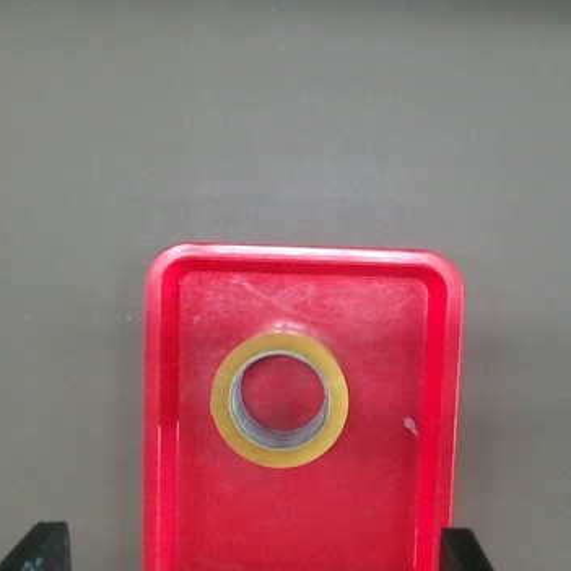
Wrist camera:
- How big is the sideways gap from the hand to the red tray at (324, 542), and which way? (in centimetres)
= right: 3.5
- How far must I push the gripper forward so the fingertips line up with the tape roll? (in centimetres)
= 34.5
